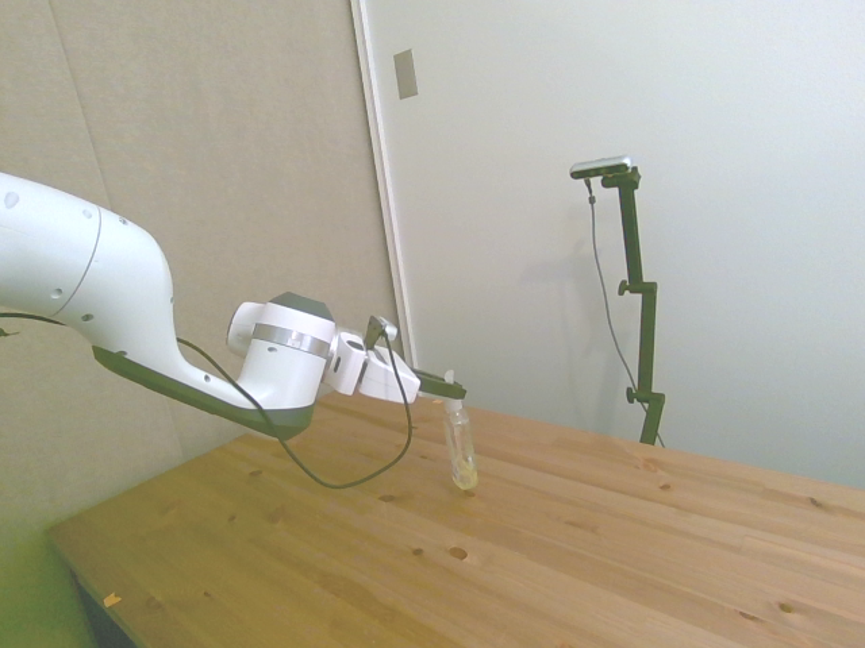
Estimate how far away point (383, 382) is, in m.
0.701
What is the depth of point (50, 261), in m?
0.421
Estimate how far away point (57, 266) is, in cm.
42.5
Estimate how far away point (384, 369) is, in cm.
70.0
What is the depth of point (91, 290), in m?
0.453
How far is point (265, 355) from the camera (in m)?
0.627
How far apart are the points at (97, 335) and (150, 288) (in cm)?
6.3
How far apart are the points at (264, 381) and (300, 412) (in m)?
0.057
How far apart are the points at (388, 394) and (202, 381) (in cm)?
23.8
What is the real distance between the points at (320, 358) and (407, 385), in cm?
12.2
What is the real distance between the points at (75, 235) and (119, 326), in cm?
8.9
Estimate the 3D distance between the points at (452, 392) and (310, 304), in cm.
27.5
